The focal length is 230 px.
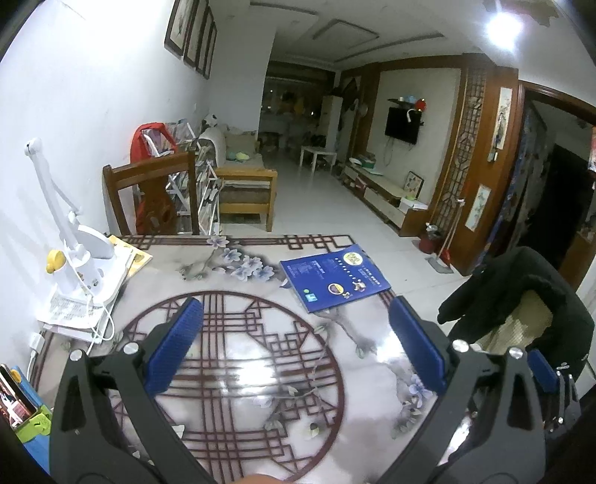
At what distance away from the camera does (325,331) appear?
43.2 cm

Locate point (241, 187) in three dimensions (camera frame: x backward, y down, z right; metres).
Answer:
(-2.018, -0.414, -0.495)

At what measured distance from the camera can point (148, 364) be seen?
0.061 meters

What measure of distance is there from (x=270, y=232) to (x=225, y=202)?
51.2cm

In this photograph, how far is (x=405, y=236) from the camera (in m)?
2.547

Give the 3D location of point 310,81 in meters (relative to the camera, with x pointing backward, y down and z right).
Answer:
(-4.604, -3.618, 0.326)

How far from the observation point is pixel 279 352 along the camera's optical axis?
37.7 centimetres

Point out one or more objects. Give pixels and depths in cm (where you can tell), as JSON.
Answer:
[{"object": "white desk lamp", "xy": [74, 257]}, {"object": "patterned table", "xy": [238, 357], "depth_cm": 35.3}, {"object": "blue booklet", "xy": [335, 277], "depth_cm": 57.1}, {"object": "wooden chair", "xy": [149, 197], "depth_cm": 77.8}]

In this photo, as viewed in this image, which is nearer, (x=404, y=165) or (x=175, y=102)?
(x=175, y=102)

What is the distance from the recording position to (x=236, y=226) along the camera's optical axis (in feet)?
7.062

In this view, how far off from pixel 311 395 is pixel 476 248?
2394 millimetres

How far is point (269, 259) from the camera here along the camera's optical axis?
620mm

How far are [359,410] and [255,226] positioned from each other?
204.2 cm

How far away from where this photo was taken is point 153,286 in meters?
0.453

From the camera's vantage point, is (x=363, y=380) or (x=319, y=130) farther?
(x=319, y=130)

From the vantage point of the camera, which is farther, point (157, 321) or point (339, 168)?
point (339, 168)

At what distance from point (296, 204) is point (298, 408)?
2.653 m

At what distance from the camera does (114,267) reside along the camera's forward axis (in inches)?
16.15
